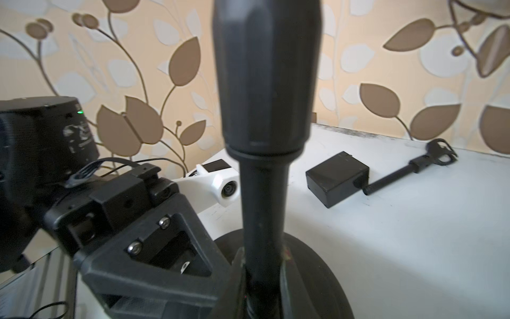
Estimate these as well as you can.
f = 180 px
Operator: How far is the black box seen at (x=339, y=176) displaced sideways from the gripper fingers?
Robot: 0.151 metres right
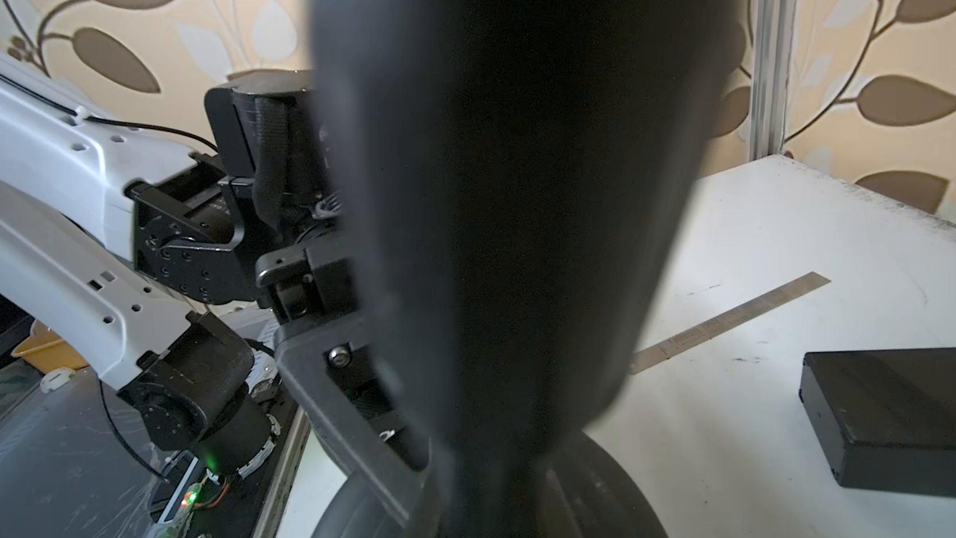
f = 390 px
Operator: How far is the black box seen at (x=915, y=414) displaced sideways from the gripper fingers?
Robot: 0.254 metres right
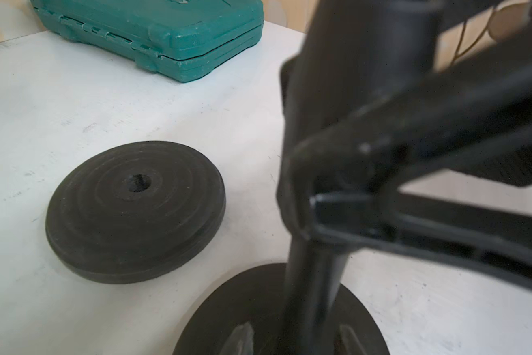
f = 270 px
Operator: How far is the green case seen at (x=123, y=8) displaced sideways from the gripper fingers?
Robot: 0.191 metres left
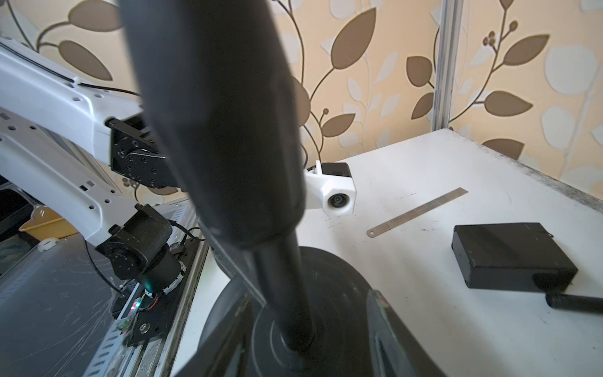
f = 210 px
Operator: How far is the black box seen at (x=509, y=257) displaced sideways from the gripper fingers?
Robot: 0.250 metres right
